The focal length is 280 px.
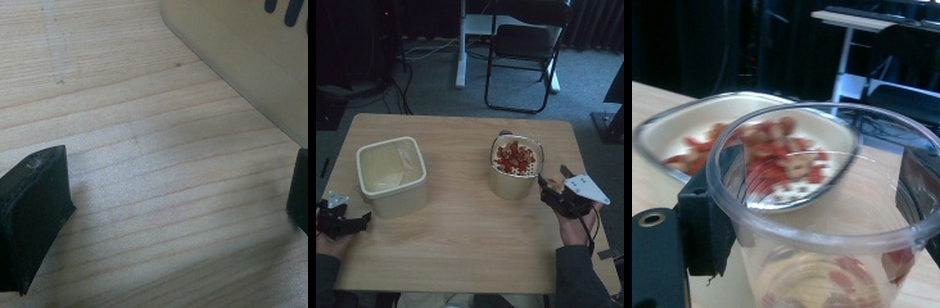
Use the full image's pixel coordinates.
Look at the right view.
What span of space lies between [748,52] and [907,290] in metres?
1.93

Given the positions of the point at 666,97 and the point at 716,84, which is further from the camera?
the point at 716,84

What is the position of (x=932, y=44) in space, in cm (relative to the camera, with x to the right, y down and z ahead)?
(58.1, -43.3, 107.6)

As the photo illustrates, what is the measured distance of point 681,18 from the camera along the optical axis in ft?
4.56

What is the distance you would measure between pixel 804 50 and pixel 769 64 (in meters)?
0.51

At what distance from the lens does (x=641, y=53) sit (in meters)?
1.45

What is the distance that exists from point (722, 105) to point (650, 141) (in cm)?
8.2

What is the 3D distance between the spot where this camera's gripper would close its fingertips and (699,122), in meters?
0.16

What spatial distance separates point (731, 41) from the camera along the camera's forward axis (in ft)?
4.82

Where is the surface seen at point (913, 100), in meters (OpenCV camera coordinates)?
(0.655, -0.273, 1.404)

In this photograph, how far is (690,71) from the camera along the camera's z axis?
5.035 feet

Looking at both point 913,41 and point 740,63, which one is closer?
point 913,41

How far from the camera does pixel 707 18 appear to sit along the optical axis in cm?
138.1

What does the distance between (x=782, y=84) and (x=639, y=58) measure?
3.604 ft

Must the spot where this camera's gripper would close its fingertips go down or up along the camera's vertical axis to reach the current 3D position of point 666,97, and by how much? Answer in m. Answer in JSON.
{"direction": "up", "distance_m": 0.121}

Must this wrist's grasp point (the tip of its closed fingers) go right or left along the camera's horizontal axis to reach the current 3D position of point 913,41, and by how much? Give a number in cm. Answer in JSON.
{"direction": "right", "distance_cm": 50.6}

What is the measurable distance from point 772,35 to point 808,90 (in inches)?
27.96

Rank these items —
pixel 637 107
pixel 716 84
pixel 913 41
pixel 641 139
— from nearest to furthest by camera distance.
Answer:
pixel 641 139 → pixel 637 107 → pixel 913 41 → pixel 716 84

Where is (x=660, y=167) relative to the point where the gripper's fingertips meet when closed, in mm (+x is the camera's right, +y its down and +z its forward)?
(-85, 2, 53)

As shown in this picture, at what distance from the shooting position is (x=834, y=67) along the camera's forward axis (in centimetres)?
208.8

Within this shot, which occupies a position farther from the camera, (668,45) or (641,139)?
(668,45)

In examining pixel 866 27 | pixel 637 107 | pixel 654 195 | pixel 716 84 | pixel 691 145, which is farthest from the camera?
pixel 716 84

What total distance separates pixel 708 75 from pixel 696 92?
0.13 m

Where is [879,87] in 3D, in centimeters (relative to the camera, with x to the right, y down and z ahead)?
(51.4, -36.4, 152.0)

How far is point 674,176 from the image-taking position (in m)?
0.16

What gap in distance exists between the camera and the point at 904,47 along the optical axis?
1.15 meters

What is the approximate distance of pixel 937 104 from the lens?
4.584ft
